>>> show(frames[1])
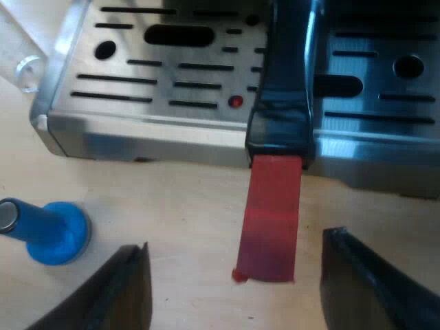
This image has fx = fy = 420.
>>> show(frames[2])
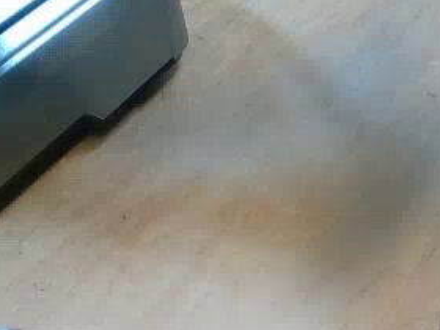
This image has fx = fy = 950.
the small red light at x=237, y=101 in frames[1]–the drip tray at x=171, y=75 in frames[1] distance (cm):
5.5
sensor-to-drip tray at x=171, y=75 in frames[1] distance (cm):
31.1
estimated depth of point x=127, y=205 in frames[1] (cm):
34.3
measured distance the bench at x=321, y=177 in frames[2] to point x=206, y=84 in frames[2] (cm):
7.8
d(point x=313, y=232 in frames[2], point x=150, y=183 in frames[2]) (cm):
7.0
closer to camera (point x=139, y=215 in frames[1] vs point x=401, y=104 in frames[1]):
point x=401, y=104 in frames[1]
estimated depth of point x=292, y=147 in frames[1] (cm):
16.1
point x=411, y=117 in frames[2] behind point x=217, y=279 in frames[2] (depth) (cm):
8.5
